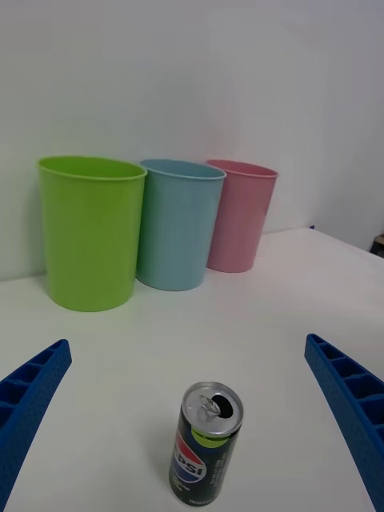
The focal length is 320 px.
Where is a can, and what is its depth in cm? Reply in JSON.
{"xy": [206, 442], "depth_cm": 24.3}
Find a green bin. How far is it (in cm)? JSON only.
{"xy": [88, 231], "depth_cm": 45.4}
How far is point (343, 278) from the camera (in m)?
0.769
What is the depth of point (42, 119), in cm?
49.6
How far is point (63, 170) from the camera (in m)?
0.527
